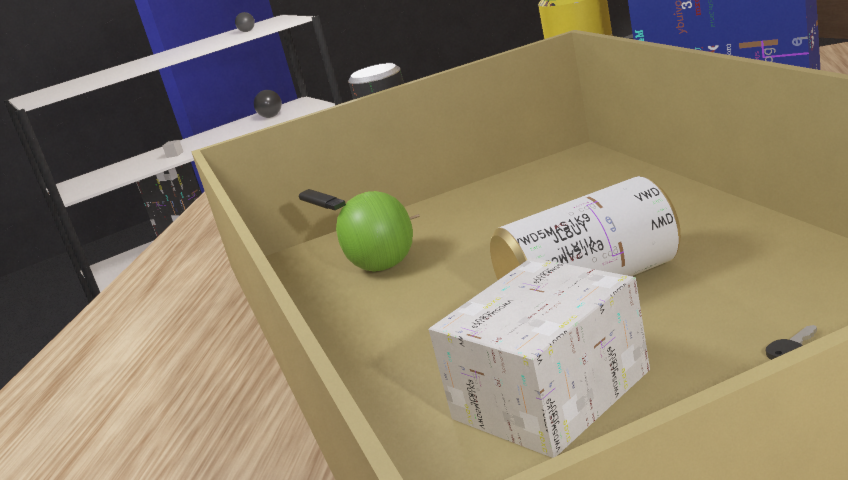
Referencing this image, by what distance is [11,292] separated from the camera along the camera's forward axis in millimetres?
3600

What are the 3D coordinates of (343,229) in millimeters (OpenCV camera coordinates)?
(-66, -9, 741)

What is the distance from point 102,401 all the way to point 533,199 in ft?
1.350

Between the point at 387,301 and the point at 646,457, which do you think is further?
the point at 387,301

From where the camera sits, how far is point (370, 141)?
2.845ft

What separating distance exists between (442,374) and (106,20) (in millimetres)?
3663

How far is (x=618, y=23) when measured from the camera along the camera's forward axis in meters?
5.147

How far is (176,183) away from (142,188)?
8.9cm

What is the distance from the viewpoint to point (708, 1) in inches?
33.52

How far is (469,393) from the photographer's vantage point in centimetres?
51.7

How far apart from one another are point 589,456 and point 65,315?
3239 millimetres

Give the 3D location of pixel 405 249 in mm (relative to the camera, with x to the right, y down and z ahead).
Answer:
(-15, 8, 749)

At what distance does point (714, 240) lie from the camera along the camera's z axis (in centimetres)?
67.8

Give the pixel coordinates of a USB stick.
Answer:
(321, 199)

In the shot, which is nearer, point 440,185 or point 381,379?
point 381,379

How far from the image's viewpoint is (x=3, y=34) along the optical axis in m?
3.606

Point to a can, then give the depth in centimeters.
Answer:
(595, 232), 61.3 centimeters

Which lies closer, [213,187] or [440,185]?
[213,187]

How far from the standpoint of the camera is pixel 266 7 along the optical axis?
3.006 meters
